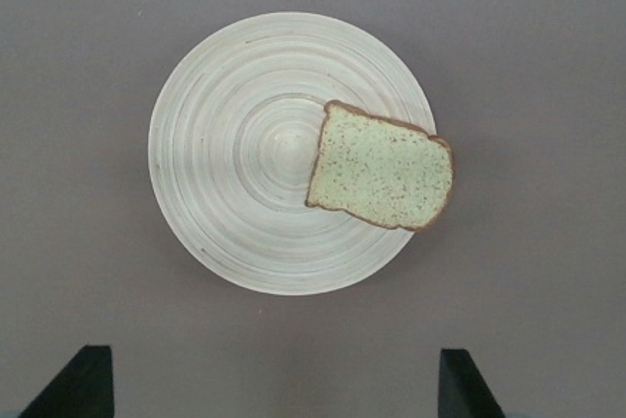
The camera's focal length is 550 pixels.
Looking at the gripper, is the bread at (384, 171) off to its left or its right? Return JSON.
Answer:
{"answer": "right"}
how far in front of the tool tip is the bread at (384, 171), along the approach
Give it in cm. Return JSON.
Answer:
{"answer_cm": 39.6}
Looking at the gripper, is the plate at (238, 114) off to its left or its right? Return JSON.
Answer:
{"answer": "left"}
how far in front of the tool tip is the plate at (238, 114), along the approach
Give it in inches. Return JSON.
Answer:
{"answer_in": 16.8}
